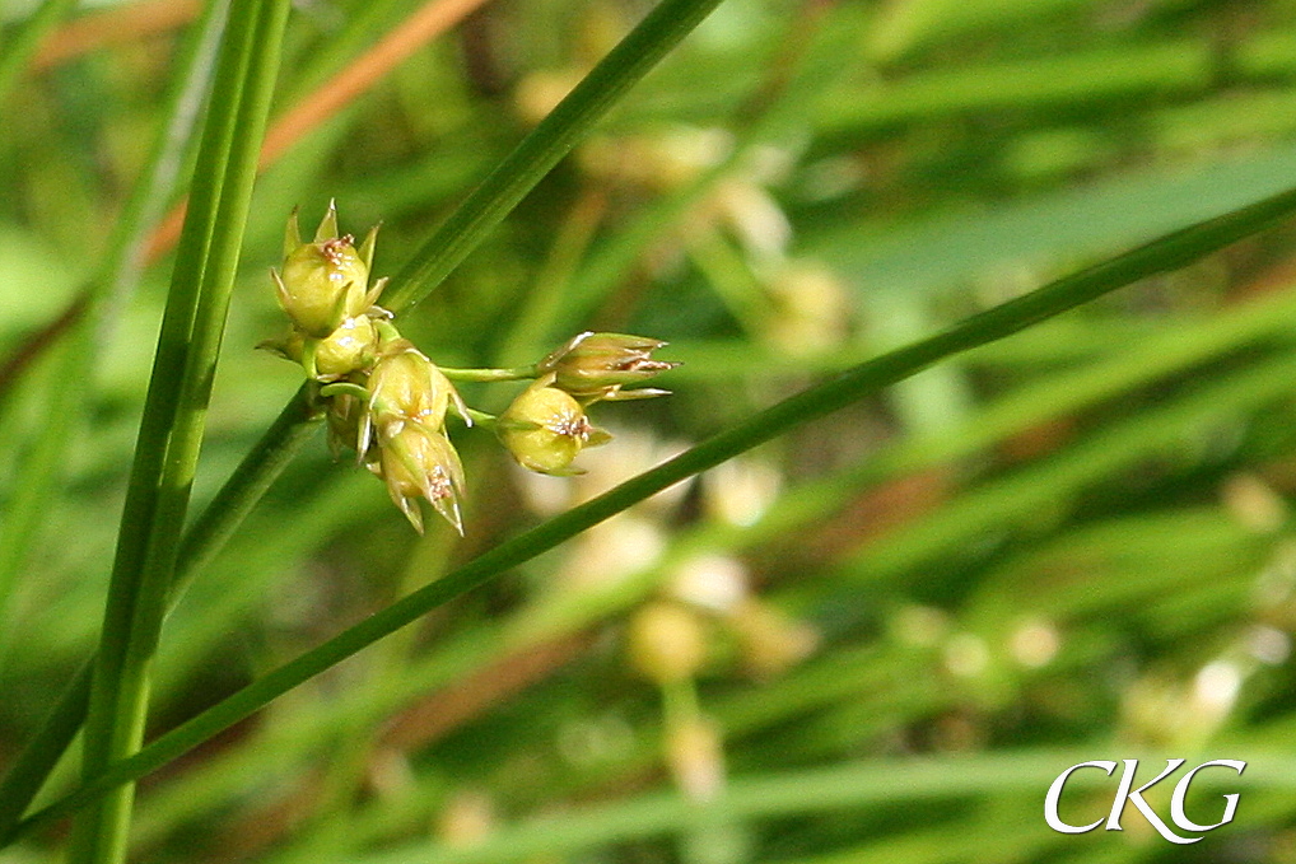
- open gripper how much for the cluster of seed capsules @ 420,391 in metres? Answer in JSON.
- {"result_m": 0.013}
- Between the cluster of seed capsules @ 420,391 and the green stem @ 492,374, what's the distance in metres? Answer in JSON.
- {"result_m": 0.004}
